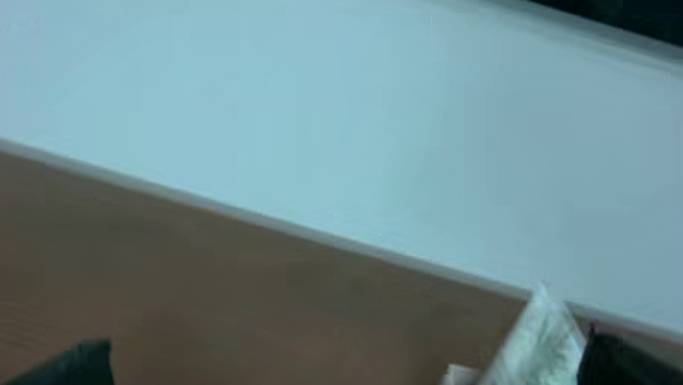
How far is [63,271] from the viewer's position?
535 mm

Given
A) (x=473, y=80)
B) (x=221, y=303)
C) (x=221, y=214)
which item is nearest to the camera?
(x=221, y=303)

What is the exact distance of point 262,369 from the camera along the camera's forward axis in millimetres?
494

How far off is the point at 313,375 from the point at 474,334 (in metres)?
0.233

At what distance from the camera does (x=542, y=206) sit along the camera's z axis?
2.202ft

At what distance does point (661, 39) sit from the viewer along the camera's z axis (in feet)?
1.979

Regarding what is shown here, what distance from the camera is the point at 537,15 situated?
58.0 centimetres

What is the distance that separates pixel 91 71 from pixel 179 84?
4.90 inches

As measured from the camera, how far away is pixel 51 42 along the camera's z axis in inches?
25.28

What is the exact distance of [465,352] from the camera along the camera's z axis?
59.5 centimetres

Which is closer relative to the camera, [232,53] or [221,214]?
[232,53]

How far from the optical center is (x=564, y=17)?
58.8 cm

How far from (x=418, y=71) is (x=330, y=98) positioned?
0.117 m

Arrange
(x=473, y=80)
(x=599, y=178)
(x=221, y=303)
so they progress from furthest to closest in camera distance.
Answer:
(x=599, y=178) > (x=473, y=80) > (x=221, y=303)

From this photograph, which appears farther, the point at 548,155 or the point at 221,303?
the point at 548,155

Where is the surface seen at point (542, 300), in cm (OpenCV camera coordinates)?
(15.0, 8.0, 36.6)

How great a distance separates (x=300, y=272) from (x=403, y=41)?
321 mm

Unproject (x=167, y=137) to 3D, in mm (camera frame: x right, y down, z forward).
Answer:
(-245, -77, 686)

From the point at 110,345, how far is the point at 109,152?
33.4 cm

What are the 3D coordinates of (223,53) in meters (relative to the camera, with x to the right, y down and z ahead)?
(-0.151, -0.178, 0.622)

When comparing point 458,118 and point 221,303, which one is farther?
point 458,118

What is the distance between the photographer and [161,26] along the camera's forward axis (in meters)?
0.616

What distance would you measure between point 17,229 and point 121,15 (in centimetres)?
29.1
